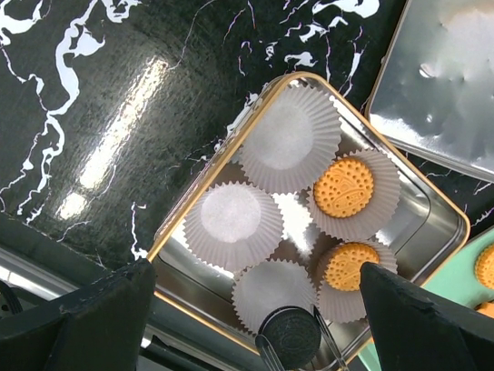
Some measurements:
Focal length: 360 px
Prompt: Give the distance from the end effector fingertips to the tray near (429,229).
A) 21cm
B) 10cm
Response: A

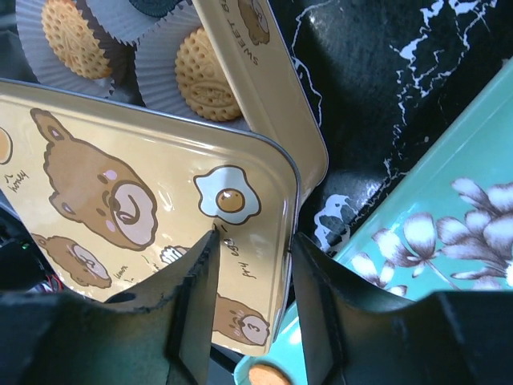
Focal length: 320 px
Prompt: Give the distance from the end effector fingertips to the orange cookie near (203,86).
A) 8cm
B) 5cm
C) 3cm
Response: A

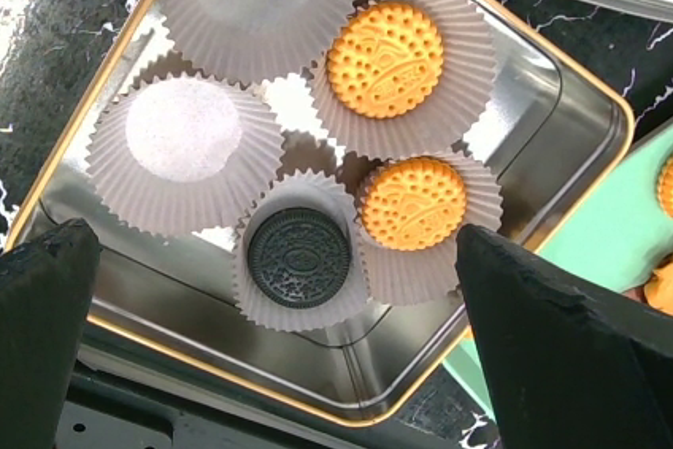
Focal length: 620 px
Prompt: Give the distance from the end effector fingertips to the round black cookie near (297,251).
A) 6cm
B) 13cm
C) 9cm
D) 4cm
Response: B

